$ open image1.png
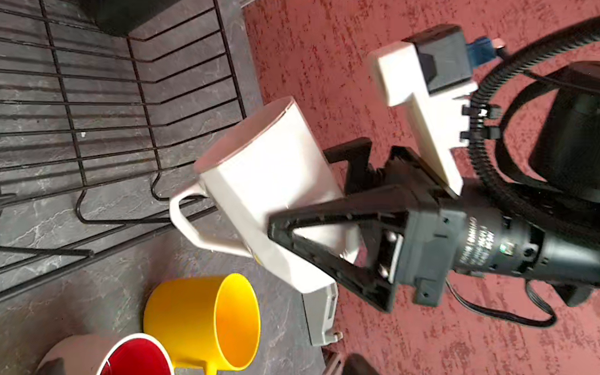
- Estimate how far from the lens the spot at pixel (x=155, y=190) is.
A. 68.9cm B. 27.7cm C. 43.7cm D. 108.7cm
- C.
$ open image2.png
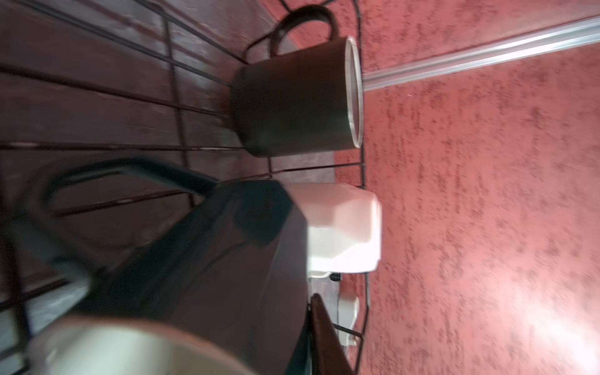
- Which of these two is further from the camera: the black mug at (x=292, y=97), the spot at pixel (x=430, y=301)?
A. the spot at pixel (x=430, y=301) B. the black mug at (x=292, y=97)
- A.
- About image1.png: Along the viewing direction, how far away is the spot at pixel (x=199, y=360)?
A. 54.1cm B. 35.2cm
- B.
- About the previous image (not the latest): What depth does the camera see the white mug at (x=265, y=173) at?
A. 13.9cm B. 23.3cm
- B.
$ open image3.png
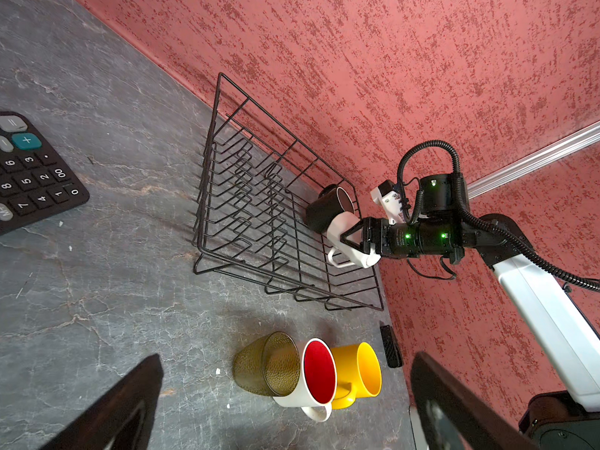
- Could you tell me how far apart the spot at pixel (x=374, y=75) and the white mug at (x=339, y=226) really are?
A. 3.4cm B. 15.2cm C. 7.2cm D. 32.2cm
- D.
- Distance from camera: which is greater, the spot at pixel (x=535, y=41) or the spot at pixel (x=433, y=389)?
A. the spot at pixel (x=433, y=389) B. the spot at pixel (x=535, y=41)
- B.
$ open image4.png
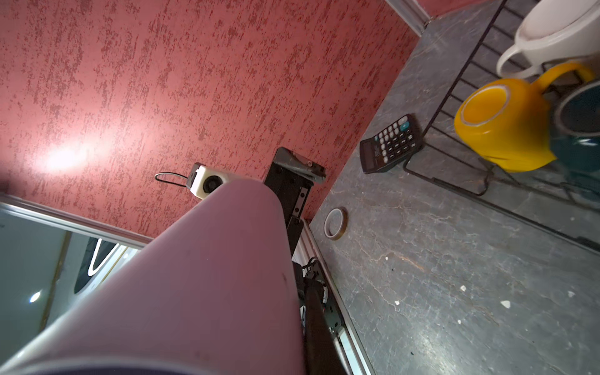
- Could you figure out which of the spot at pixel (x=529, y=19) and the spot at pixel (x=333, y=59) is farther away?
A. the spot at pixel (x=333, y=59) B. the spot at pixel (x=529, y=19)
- A.
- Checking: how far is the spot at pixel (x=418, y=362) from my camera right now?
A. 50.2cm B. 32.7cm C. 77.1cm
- B.
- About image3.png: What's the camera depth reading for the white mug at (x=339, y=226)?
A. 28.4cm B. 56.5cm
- B.
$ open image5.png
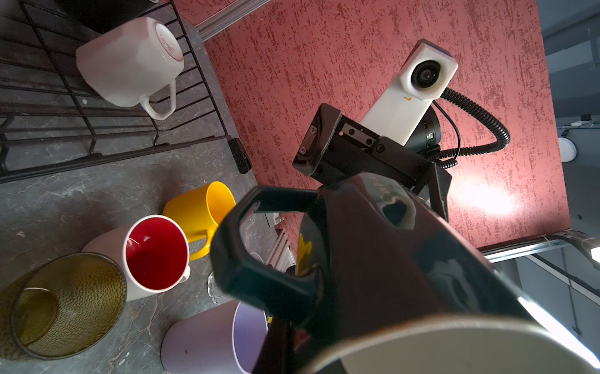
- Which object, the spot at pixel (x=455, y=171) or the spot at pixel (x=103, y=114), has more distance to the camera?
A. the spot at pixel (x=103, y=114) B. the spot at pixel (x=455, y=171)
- B.
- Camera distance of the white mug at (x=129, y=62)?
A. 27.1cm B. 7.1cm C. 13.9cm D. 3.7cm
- A.
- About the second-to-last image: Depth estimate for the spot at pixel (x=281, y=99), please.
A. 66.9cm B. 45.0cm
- A.
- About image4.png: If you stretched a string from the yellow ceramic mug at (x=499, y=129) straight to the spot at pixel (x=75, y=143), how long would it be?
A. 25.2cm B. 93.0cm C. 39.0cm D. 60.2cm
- B.
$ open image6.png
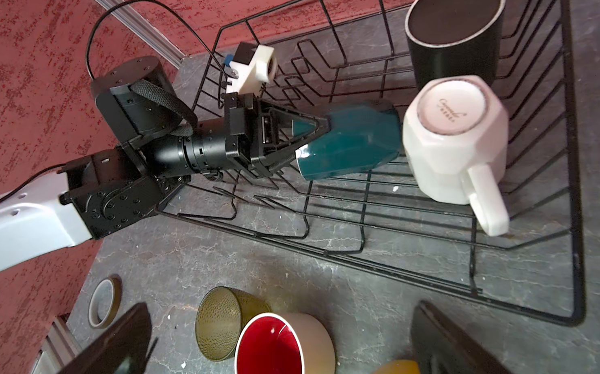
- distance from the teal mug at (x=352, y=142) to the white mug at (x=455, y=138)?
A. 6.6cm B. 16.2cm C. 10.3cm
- C.
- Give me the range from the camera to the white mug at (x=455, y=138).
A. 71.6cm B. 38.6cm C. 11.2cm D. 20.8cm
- D.
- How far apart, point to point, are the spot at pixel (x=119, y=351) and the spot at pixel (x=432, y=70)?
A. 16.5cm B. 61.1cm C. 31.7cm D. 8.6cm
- C.
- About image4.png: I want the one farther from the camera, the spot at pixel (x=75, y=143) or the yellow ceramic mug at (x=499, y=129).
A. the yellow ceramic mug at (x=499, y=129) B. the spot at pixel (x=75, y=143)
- B.
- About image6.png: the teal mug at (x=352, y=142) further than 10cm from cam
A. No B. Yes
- B.
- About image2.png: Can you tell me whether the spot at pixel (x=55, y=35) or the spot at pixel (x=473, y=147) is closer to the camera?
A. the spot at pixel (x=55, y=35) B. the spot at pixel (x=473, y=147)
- A.
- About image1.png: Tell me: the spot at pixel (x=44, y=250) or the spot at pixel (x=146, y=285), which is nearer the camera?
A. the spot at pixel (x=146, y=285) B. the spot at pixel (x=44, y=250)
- B.
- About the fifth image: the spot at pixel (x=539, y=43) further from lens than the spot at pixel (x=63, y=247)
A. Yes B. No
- A.
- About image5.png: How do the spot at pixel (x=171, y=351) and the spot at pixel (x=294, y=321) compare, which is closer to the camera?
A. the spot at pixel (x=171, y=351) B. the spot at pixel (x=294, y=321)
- B.
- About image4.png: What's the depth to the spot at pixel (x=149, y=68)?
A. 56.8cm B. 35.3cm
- A.
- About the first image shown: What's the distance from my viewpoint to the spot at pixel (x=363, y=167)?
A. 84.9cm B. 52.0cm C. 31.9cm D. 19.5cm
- C.
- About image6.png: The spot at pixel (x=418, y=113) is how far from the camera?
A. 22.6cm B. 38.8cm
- A.
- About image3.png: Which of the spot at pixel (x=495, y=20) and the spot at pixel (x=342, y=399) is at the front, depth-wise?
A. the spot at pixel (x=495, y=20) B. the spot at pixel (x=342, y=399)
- B.
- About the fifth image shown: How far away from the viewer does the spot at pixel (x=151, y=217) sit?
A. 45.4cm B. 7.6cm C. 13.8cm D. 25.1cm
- D.
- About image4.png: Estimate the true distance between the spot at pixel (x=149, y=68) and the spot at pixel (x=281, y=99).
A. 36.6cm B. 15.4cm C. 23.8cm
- A.
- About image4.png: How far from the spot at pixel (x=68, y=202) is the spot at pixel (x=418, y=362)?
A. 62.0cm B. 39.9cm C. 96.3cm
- C.
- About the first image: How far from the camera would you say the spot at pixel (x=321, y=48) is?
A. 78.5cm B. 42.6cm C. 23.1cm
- A.
